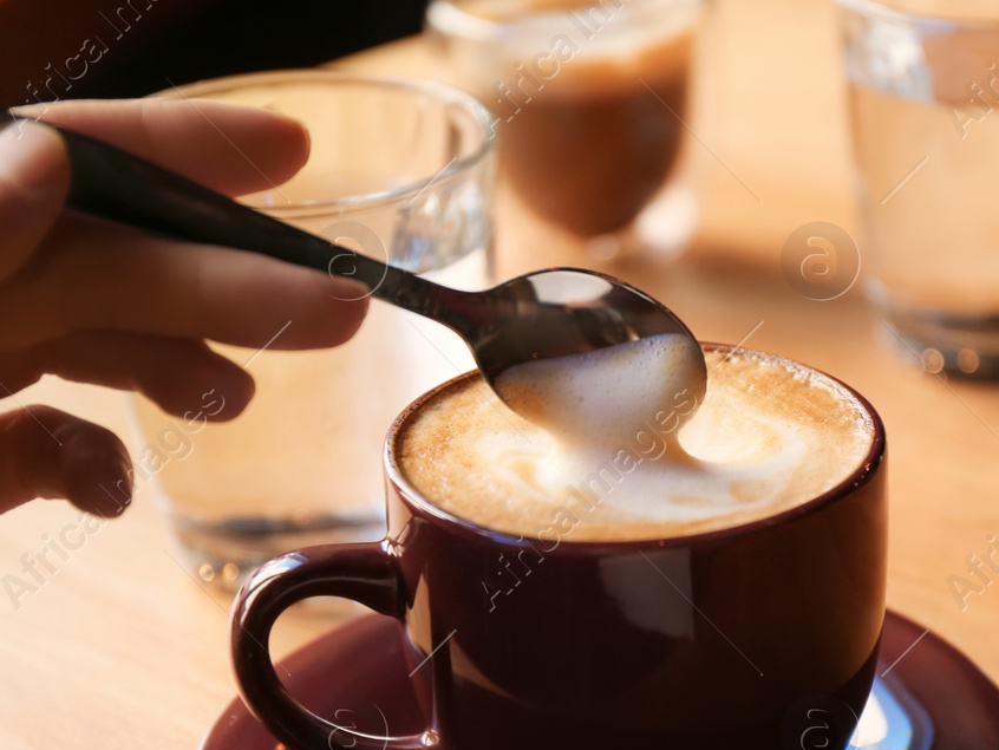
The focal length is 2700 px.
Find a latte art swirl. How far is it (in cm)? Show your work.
Pixel: (638, 452)
Endpoints: (400, 467), (873, 434)
Span in pixels = sqrt((873 - 400)^2 + (467 - 434)^2) = 474 px
True span ≈ 8.3 cm
Depth = focal length * true span / span in pixels = 2700 * 8.3 / 474 = 47.3 cm
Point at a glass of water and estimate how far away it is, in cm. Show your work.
Pixel: (363, 384)
Endpoints: (230, 585), (426, 82)
Span in pixels = sqrt((426 - 230)^2 + (585 - 82)^2) = 540 px
True span ≈ 11.4 cm
Depth = focal length * true span / span in pixels = 2700 * 11.4 / 540 = 57.0 cm
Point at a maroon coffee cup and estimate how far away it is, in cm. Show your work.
Pixel: (600, 658)
Endpoints: (237, 675), (877, 641)
Span in pixels = sqrt((877 - 237)^2 + (675 - 641)^2) = 641 px
True span ≈ 10.7 cm
Depth = focal length * true span / span in pixels = 2700 * 10.7 / 641 = 45.1 cm
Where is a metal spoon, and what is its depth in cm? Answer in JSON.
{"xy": [467, 314], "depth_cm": 48.5}
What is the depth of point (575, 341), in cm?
48.2
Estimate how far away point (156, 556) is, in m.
0.591
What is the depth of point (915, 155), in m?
0.638
